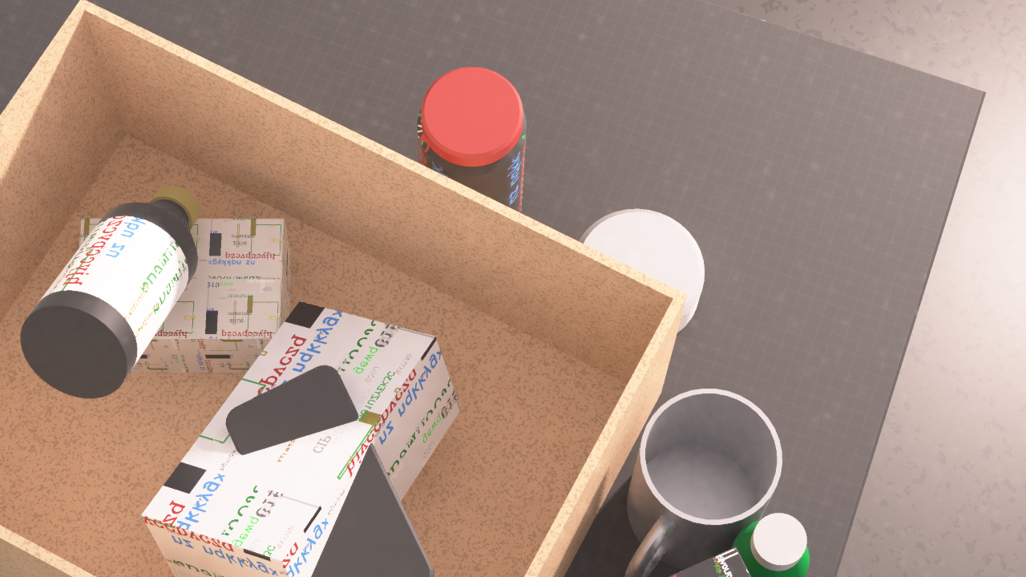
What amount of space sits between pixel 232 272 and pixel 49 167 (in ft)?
0.43

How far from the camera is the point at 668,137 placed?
1.42 metres

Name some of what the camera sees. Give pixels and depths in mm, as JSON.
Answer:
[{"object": "mug", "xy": [700, 478], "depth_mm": 1327}, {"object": "box", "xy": [310, 474], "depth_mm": 1198}]

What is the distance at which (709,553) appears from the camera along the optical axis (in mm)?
1273

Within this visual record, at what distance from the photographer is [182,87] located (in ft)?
4.21

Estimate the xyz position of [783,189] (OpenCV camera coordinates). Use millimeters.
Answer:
(180, -66, 1407)

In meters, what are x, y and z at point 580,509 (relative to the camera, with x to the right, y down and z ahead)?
(0.038, 0.124, 1.193)

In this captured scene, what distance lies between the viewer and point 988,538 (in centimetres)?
197.2

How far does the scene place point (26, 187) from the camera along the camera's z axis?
1.29 meters

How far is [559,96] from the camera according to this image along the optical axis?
1.43 metres

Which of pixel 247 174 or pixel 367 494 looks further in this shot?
pixel 247 174

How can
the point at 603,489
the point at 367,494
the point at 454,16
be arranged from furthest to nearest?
the point at 454,16 > the point at 603,489 > the point at 367,494

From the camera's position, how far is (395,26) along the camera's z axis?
144.6 centimetres

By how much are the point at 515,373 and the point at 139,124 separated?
294mm

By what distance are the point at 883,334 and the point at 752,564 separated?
0.24m

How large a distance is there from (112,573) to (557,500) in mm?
277

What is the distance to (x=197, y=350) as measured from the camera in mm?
1309

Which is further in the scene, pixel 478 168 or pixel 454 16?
pixel 454 16
